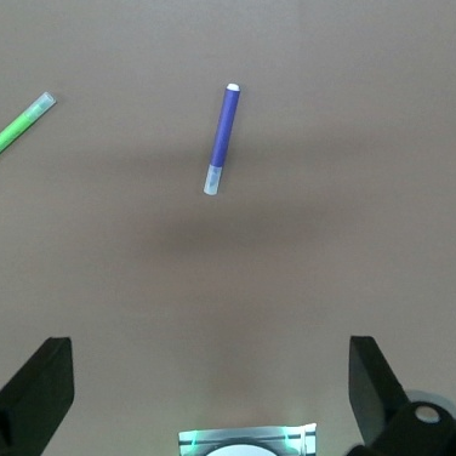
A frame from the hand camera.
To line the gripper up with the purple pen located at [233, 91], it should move 1 millimetre right and 118 millimetres up.
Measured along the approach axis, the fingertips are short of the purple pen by 372 millimetres.
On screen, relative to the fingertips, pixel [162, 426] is lower.
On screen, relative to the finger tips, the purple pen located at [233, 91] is higher.
